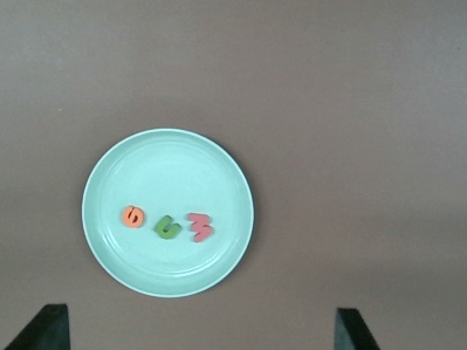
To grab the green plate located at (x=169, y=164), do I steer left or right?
left
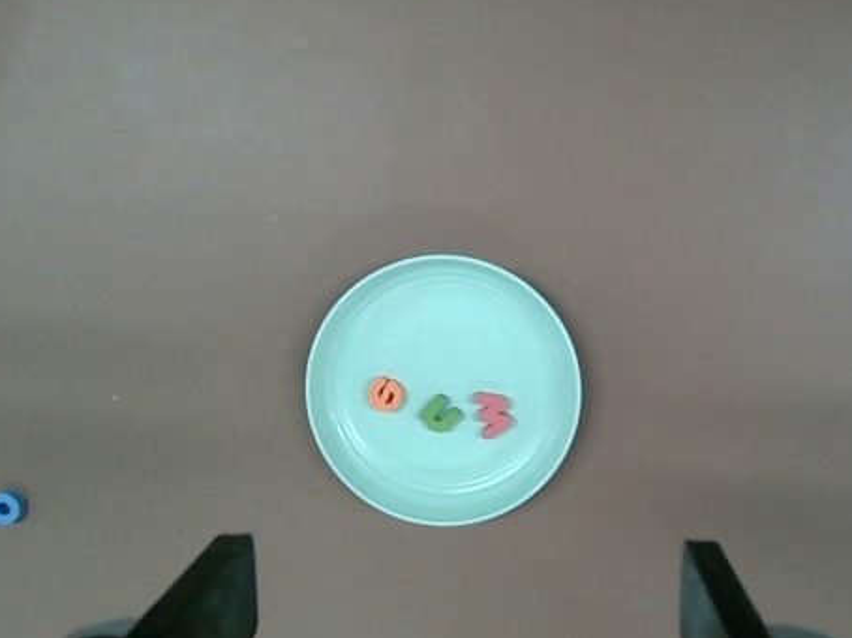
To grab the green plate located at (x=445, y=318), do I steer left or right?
left
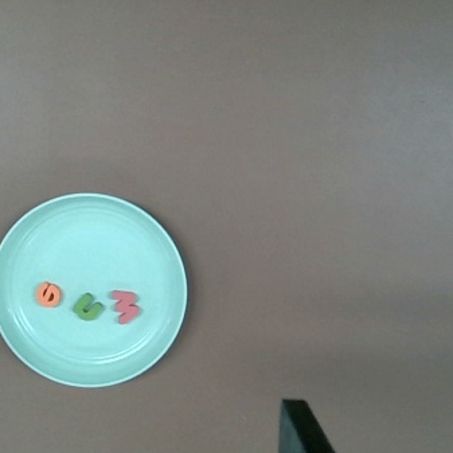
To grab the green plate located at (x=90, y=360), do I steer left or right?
left
